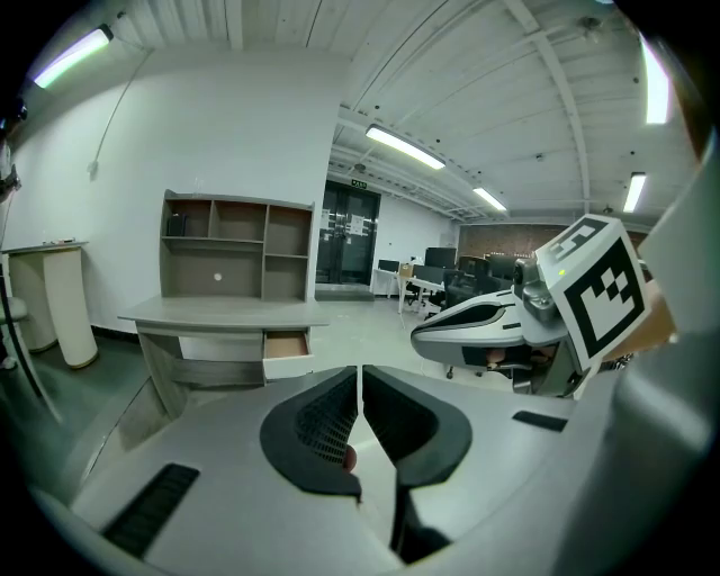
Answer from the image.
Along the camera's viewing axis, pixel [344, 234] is 376 centimeters out.
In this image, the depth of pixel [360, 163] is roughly 240 centimeters.
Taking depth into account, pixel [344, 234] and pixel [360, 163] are 162 centimeters apart.
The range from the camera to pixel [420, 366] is 159 centimeters.
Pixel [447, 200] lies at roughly 383 centimeters from the camera.
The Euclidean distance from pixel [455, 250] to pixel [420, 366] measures 170 centimeters.
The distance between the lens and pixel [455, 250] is 227 centimeters.
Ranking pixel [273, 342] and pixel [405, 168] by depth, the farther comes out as pixel [405, 168].
